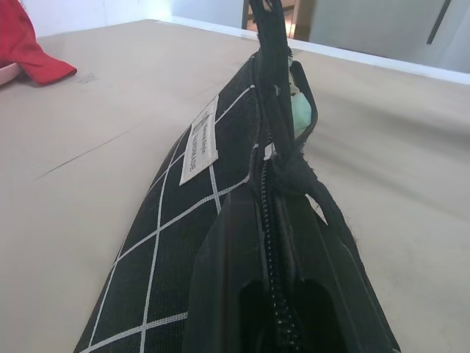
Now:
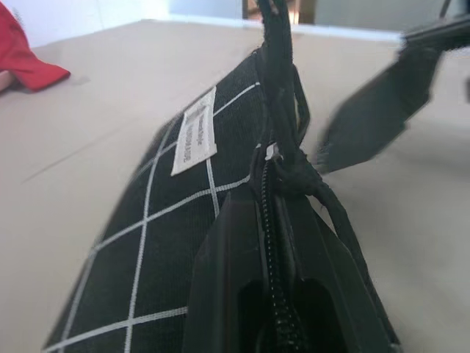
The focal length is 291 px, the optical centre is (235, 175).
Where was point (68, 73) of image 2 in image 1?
[75, 70]
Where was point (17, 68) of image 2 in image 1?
[26, 61]
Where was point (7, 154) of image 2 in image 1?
[19, 149]
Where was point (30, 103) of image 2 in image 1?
[37, 97]
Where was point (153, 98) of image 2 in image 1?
[160, 103]
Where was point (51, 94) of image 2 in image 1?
[58, 90]
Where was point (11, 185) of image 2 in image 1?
[25, 180]
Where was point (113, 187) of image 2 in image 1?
[127, 190]
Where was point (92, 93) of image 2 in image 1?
[99, 92]
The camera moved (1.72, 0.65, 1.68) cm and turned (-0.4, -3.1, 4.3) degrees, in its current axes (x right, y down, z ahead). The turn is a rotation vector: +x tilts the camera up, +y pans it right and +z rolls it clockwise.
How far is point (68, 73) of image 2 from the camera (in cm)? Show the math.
Same point in image 1: (75, 70)
Lens distortion: small
Corrected for the turn = (75, 70) rotated by (0.4, 3.1, -4.3) degrees = (87, 82)
Parallax in x = 87 − 68 = 19 px
Pixels from centre = 87 − 235 = -148 px
Depth = (focal length × move right − pixels from centre × move ahead) ÷ parallax = (291 × 1.72 − (-148) × 1.68) ÷ 19 = (500.52 − (-248.64)) ÷ 19 = 749.16 ÷ 19 = 39.4 cm
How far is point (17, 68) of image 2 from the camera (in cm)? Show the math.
Same point in image 1: (26, 61)
Lens distortion: small
Corrected for the turn = (26, 61) rotated by (0.4, 3.1, -4.3) degrees = (41, 78)
Parallax in x = 41 − 17 = 24 px
Pixels from centre = 41 − 235 = -194 px
Depth = (focal length × move right − pixels from centre × move ahead) ÷ parallax = (291 × 1.72 − (-194) × 1.68) ÷ 24 = (500.52 − (-325.92)) ÷ 24 = 826.44 ÷ 24 = 34.4 cm
